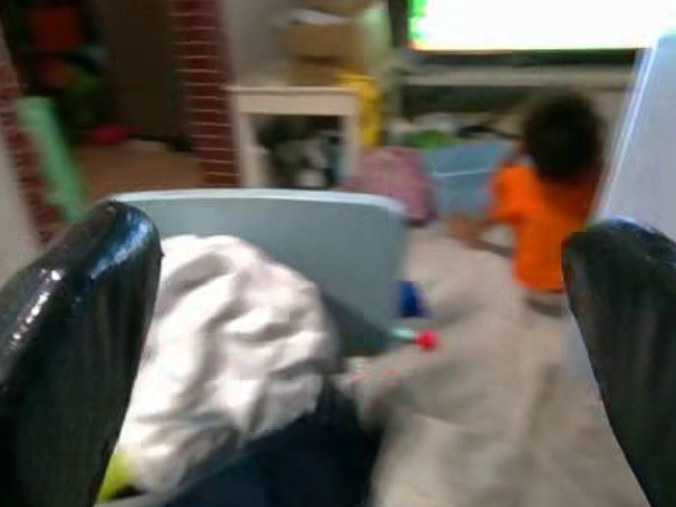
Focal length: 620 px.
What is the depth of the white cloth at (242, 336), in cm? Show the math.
Physical size ≈ 16.4 cm
Opposite edges: (213, 467), (261, 253)
Apparent size = √((261 − 213)² + (467 − 253)²) = 219 px
Depth = focal length × physical size / apparent size = 620 × 16.4 / 219 = 46.4 cm
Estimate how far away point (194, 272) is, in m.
0.47
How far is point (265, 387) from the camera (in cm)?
41.9
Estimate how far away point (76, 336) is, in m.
0.07
